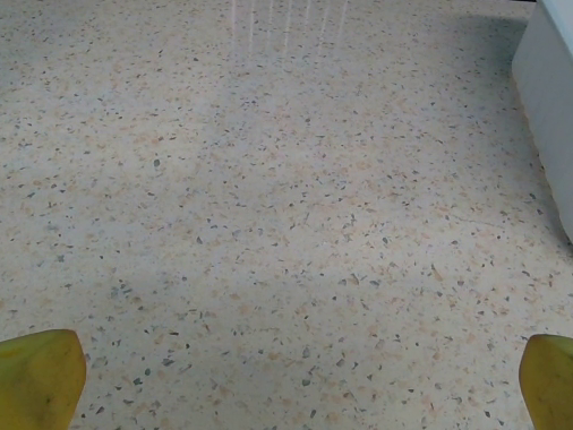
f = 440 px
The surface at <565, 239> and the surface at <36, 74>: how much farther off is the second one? 49 mm
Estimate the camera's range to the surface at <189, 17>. 341 mm
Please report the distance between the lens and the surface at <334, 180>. 241 mm
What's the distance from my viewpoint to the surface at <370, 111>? 284 mm
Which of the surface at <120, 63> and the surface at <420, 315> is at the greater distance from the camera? The surface at <120, 63>
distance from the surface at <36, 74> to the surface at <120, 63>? 51 mm
